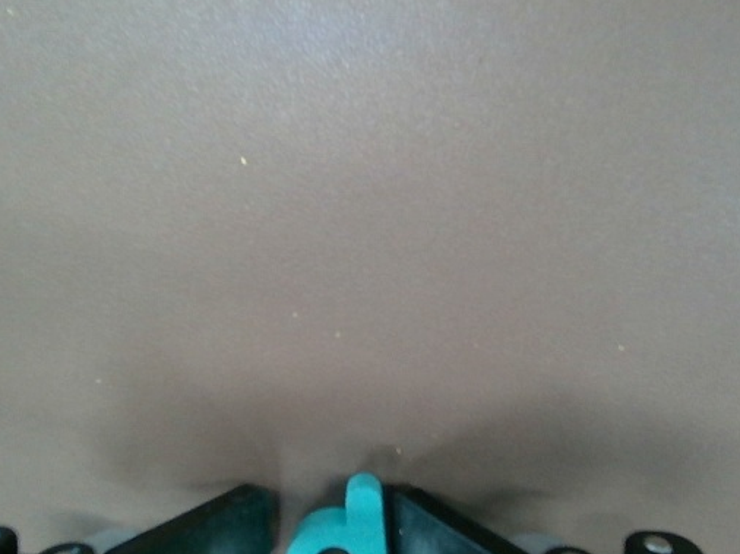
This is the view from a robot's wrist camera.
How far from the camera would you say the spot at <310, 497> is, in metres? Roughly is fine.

0.14 metres

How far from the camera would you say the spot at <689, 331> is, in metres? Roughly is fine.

0.13 metres

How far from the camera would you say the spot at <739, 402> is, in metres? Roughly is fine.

0.13 metres

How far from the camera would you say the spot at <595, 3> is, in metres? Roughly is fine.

0.13 metres

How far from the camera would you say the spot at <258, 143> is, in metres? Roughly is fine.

0.13 metres

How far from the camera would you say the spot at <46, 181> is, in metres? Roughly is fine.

0.13 metres

